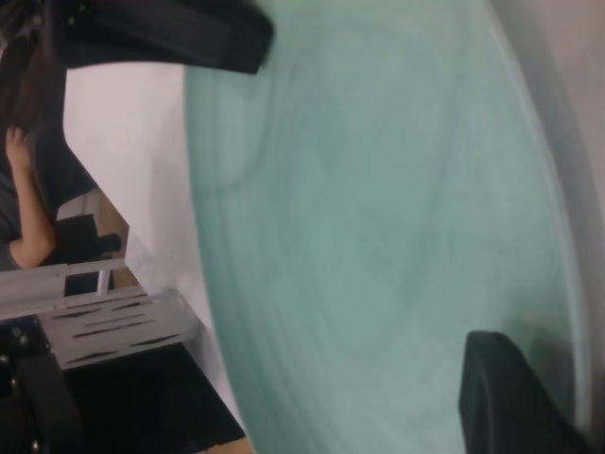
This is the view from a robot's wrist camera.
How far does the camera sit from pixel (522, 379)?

Maybe 10.3 cm.

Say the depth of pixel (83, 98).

Somewhere near 66.4 cm.

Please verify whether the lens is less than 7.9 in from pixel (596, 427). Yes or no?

Yes.

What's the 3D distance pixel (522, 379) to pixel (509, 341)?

About 1.7 cm.

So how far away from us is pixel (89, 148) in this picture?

I'd say 66.3 cm.

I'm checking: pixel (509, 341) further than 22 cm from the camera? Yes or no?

No.

